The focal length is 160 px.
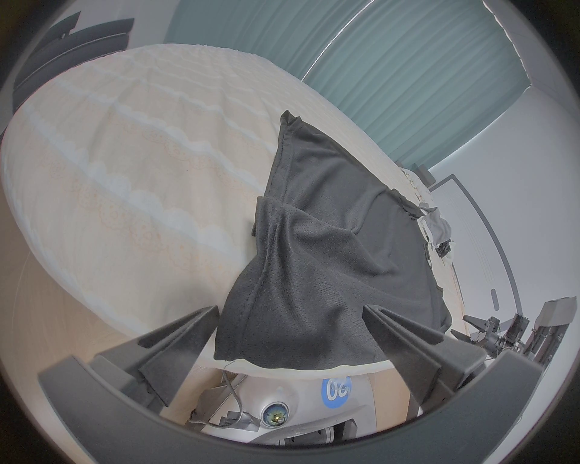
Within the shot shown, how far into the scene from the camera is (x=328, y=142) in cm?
30.8

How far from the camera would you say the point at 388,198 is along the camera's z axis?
39.4 centimetres

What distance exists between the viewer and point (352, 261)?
167 millimetres

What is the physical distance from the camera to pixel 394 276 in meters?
0.222

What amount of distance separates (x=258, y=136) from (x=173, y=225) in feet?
0.524

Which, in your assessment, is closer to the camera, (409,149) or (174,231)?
(174,231)

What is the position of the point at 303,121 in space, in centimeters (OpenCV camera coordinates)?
(2.8, -22.0, 27.3)

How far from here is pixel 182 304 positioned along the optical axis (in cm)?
7.7

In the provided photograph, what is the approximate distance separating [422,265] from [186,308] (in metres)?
0.501

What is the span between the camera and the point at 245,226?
120mm

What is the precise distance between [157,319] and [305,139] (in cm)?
29.1

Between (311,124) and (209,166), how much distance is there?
0.321 meters

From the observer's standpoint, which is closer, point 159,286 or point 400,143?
point 159,286

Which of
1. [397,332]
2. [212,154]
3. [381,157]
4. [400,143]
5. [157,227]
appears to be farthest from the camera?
[400,143]

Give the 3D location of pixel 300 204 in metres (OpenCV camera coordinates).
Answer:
(0.012, -0.029, 0.160)

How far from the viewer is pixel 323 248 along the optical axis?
148 millimetres

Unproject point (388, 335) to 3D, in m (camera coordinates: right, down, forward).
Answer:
(0.050, 0.052, 0.062)

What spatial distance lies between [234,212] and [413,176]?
1.696 meters

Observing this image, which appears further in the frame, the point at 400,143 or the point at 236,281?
the point at 400,143

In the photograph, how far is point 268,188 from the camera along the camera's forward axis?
0.150 m

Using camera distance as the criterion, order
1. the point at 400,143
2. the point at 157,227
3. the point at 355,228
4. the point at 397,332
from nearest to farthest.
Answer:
the point at 397,332
the point at 157,227
the point at 355,228
the point at 400,143

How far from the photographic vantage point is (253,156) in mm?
164
